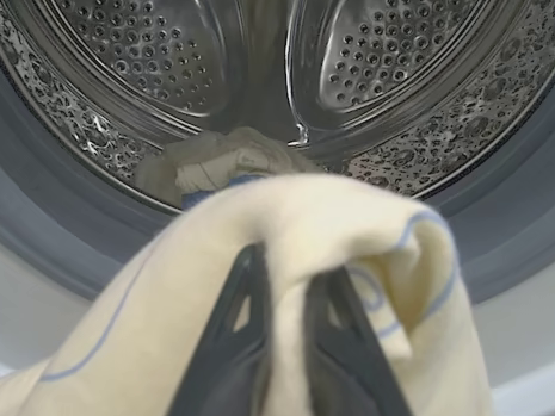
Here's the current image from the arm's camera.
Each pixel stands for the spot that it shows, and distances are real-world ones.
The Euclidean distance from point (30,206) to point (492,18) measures 47.0 cm.
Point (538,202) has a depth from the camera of 27.6 cm.
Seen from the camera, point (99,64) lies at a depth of 56.8 cm.
